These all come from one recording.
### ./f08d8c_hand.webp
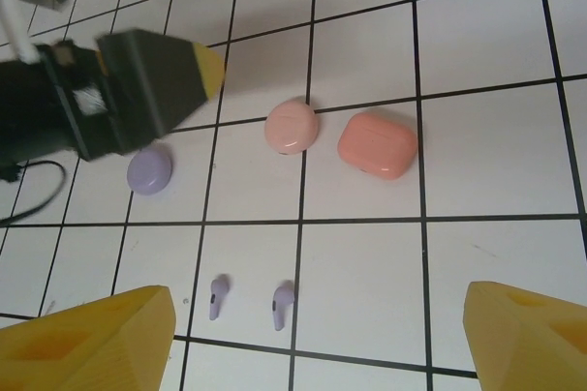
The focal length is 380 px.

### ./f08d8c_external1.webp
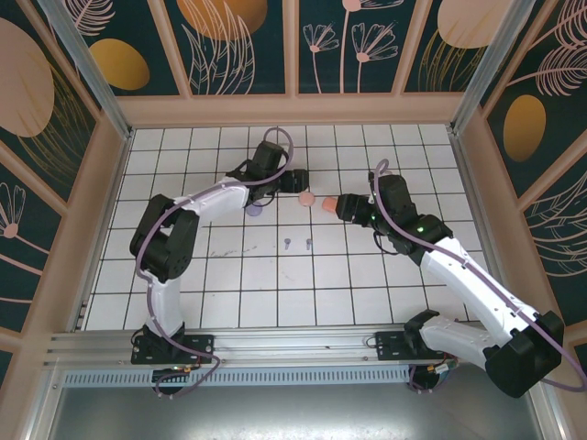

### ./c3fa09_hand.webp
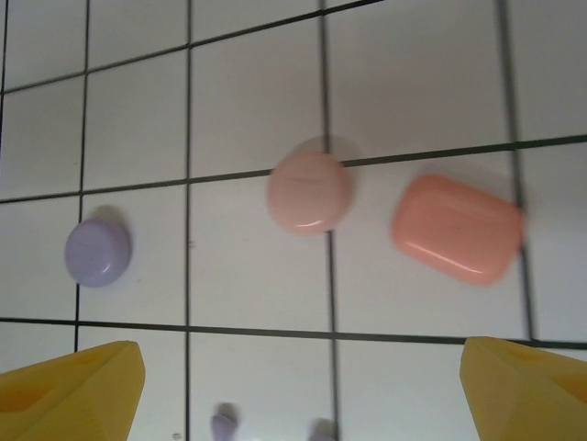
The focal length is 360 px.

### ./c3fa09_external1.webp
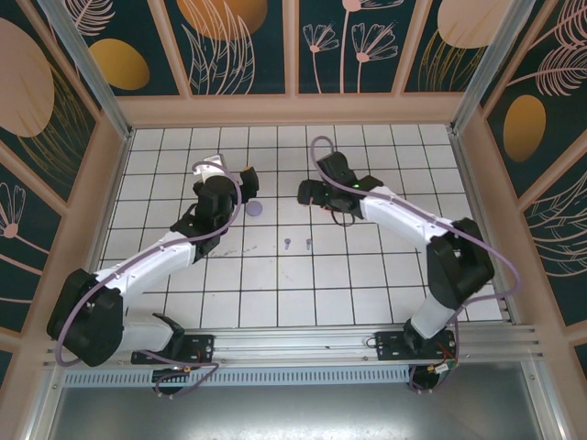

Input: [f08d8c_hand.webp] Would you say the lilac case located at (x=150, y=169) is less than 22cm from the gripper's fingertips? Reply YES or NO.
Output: NO
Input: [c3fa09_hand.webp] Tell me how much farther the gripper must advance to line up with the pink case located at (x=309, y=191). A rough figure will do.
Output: about 12cm
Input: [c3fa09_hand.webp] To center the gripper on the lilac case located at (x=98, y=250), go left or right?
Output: left
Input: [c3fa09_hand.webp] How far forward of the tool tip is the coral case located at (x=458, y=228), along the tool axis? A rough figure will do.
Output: about 9cm
